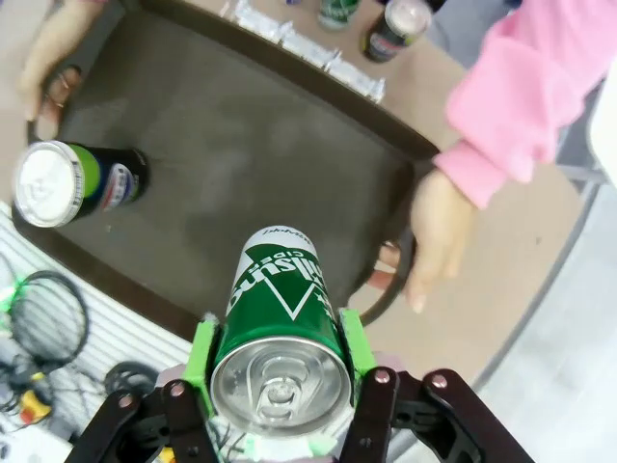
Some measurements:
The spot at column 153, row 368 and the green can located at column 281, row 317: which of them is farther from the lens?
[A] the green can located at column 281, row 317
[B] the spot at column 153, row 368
[B]
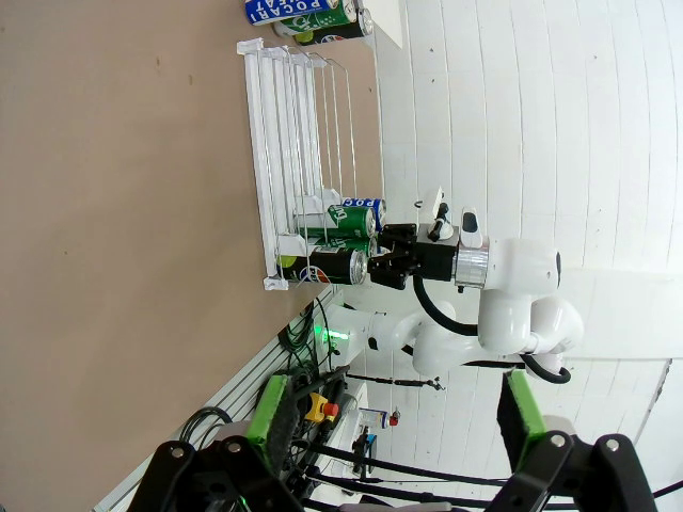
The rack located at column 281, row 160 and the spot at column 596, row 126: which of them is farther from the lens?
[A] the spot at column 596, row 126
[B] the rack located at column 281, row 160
[A]
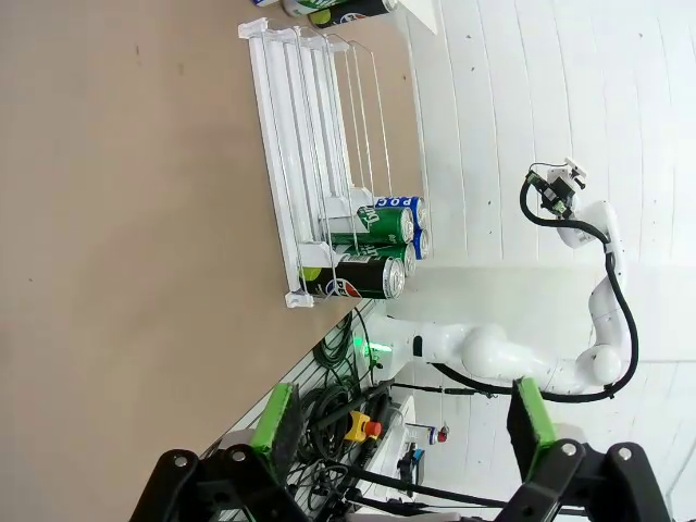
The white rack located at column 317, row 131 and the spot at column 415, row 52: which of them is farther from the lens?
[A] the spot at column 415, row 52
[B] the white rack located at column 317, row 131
[A]
